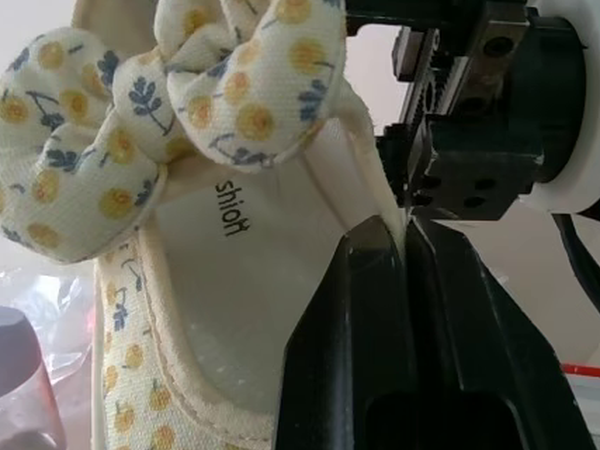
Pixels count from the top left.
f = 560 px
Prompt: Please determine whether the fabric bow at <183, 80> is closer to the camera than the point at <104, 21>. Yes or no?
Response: yes

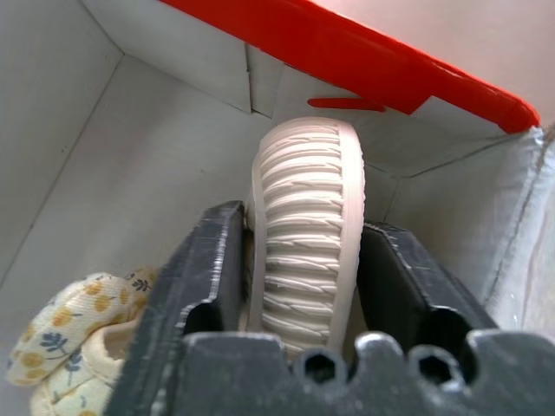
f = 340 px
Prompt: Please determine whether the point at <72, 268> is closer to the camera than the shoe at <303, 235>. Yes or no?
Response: no

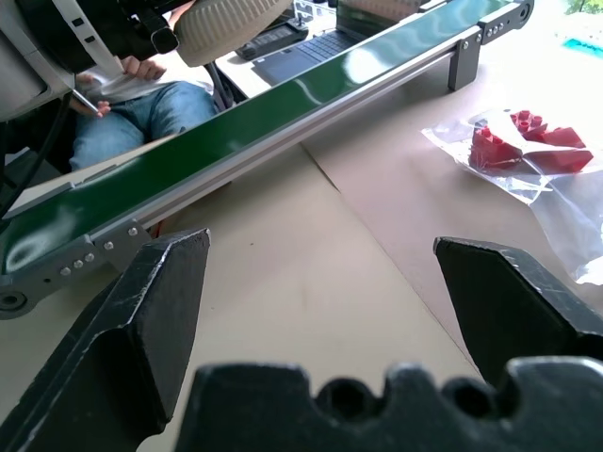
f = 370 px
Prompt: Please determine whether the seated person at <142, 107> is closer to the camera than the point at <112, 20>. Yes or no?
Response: no

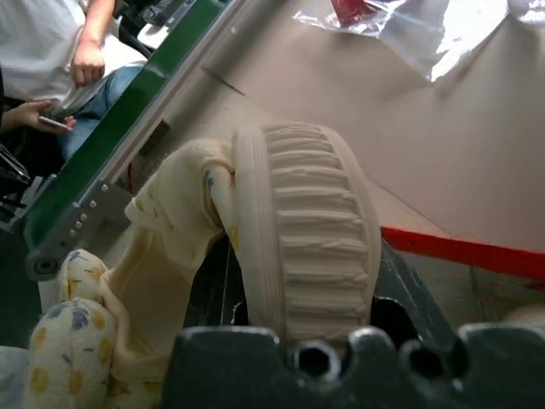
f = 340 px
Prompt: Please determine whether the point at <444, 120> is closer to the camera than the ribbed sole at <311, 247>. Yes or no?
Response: no

